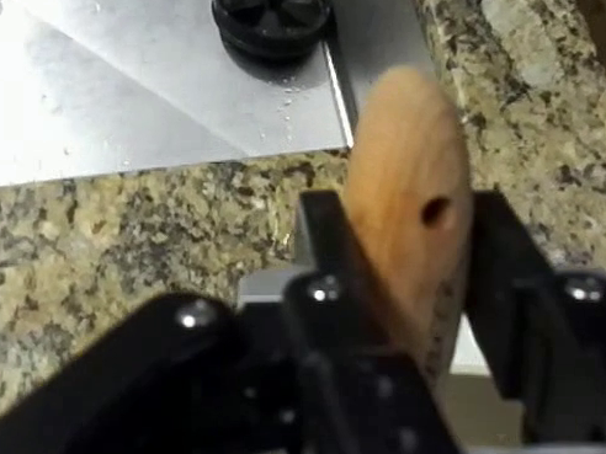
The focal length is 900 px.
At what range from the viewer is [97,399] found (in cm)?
10.6

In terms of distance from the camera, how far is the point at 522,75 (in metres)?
0.489

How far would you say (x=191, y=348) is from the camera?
11.7 centimetres

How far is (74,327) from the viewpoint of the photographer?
15.38 inches

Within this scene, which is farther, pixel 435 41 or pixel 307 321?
pixel 435 41

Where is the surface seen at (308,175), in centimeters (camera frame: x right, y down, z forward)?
(0.2, -2.6, 44.1)

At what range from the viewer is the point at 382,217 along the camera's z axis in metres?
0.156

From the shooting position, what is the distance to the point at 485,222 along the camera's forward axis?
16.2 cm

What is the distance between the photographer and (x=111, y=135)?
60.6 centimetres

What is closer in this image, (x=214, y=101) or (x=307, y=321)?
(x=307, y=321)

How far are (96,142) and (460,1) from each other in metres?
0.258

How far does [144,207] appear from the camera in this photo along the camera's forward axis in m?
0.418

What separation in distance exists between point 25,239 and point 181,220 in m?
0.071

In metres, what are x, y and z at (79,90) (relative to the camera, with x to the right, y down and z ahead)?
(-0.155, -0.095, 0.614)

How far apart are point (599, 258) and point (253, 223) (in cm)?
17.2

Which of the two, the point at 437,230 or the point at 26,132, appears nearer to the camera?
the point at 437,230

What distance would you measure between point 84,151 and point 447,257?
47.6 cm

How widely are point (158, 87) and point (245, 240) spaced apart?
24.2 cm

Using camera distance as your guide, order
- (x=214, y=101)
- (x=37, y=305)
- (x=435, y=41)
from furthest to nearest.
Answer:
1. (x=214, y=101)
2. (x=435, y=41)
3. (x=37, y=305)

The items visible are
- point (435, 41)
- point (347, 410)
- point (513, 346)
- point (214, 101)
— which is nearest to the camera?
point (347, 410)

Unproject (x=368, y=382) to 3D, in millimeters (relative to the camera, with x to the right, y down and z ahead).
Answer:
(7, 17, 103)

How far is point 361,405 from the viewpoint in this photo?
0.326 feet

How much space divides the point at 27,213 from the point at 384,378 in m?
0.331
